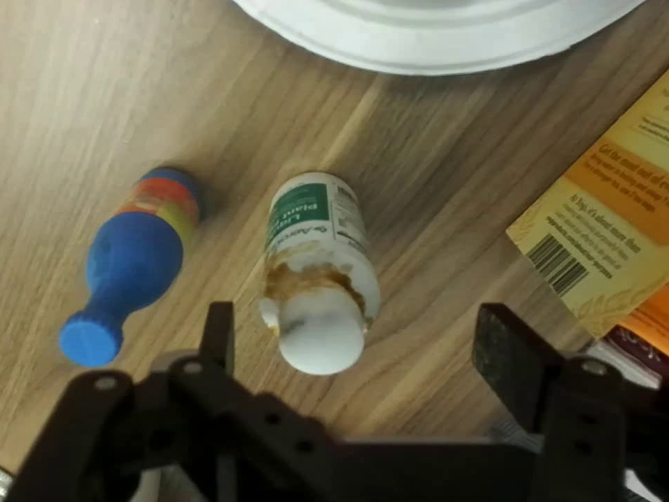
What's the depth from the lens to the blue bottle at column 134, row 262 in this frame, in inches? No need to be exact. Approximately 7 in
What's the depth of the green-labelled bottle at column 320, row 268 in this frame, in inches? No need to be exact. Approximately 7 in
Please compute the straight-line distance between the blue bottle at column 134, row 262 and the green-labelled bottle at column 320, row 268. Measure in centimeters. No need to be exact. Approximately 6 cm
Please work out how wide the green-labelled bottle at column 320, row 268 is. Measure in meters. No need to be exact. Approximately 0.04 m
